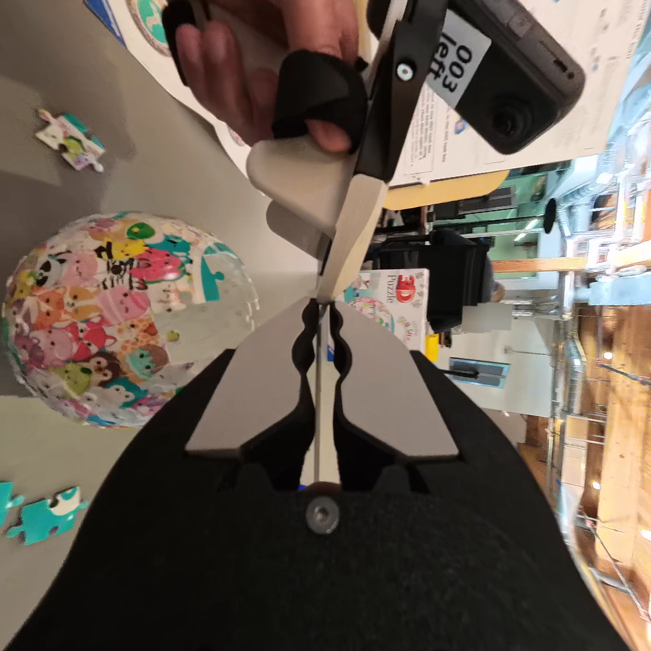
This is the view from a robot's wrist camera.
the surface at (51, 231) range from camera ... 17.7 centimeters
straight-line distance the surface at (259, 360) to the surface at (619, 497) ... 611.2 centimeters
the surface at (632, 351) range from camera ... 381.2 centimeters
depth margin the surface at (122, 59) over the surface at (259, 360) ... 11.9 centimeters
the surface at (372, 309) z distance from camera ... 53.7 centimeters
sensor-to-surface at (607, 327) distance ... 435.5 centimeters
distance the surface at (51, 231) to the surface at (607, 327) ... 626.5 centimeters
